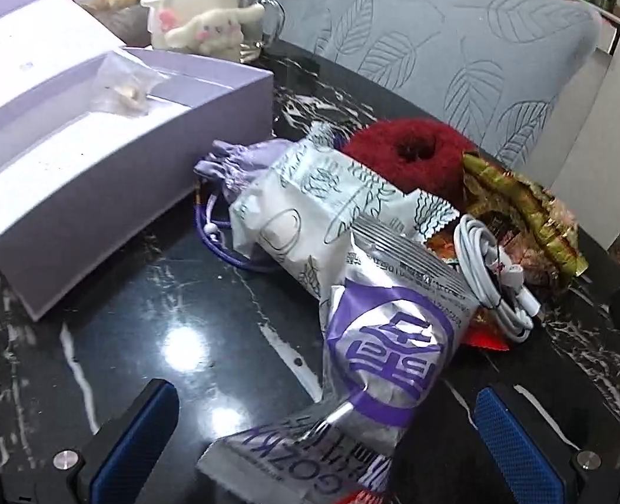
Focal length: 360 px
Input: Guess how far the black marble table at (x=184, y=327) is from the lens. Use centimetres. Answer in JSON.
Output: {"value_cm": 16.6}
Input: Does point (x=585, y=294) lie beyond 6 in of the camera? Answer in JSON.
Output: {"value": true}
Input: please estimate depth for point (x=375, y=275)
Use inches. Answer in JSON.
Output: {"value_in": 5.4}
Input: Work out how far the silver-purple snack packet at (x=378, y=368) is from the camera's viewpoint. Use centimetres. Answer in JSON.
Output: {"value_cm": 10.9}
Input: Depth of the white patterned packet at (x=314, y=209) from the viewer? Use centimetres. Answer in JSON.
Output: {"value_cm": 15.8}
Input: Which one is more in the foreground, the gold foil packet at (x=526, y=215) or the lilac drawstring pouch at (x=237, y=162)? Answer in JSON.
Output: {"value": "gold foil packet"}
